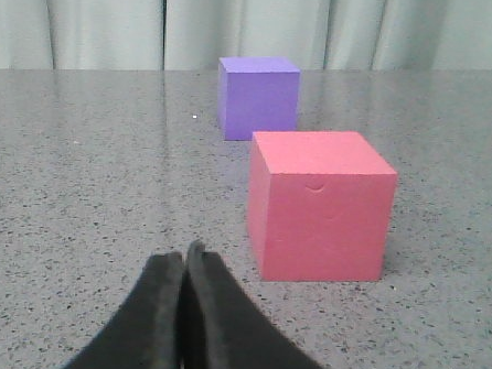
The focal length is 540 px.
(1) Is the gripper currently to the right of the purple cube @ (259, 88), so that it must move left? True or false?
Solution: False
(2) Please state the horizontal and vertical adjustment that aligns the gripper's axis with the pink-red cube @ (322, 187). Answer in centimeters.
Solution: Go 6.8 cm right and 2.7 cm down.
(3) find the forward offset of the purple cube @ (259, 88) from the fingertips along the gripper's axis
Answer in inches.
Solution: The purple cube @ (259, 88): 13.5 in.
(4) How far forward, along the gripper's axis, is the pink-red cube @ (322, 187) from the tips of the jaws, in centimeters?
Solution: Around 13.8 cm forward.
